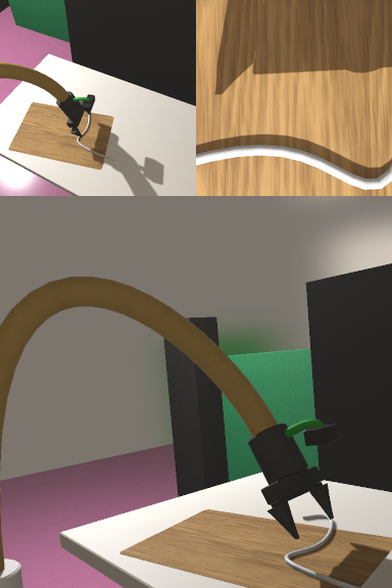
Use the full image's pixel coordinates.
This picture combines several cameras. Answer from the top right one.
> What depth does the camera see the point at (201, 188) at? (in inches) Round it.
6
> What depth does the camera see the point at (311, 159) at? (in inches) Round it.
6
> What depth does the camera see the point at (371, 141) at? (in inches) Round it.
6
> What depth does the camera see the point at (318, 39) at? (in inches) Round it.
6
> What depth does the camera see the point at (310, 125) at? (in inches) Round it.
6
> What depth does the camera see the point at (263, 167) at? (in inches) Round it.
6
